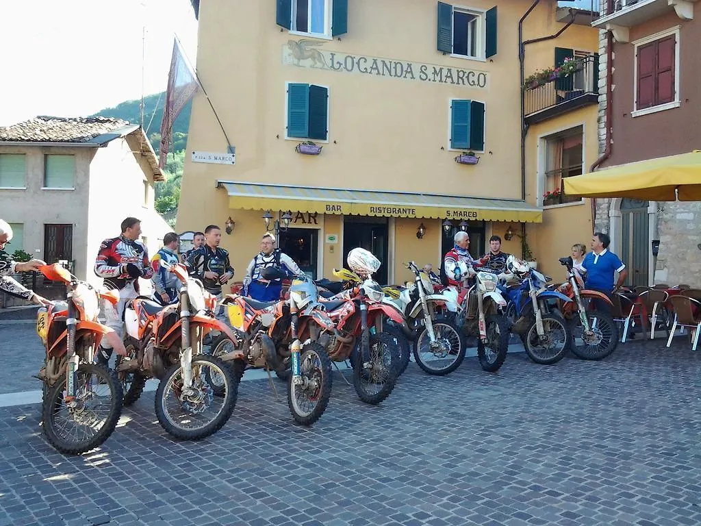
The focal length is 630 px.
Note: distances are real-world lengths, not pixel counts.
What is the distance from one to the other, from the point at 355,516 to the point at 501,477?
1045mm

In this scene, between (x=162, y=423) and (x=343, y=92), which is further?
(x=343, y=92)

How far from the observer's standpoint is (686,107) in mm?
12227

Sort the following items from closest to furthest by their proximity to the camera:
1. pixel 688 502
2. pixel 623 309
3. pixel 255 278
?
1. pixel 688 502
2. pixel 255 278
3. pixel 623 309

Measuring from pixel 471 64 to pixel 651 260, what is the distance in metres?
7.21

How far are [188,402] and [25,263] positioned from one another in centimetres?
144

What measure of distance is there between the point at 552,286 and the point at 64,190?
63.2ft

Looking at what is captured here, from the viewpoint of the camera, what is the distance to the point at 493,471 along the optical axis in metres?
3.93

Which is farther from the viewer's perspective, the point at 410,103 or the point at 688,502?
the point at 410,103

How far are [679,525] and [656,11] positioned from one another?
12.5 metres

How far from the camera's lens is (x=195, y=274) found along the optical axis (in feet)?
25.8

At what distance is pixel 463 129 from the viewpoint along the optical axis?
1661cm

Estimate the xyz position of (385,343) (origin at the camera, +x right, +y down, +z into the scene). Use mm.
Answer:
(296, 688, 5387)

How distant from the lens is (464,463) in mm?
4086

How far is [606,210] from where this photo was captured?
14.2 m

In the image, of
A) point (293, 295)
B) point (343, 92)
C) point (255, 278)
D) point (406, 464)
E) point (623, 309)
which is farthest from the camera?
point (343, 92)

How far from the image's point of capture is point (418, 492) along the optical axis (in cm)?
360

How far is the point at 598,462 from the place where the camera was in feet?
13.4

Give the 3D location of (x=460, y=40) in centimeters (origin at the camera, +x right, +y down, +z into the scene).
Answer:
(302, -612, 1730)

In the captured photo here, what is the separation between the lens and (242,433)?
4789 millimetres

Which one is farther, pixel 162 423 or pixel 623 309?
pixel 623 309

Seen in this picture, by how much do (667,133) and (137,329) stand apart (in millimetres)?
11459

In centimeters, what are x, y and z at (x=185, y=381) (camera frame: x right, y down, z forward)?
(-115, 83, 438)
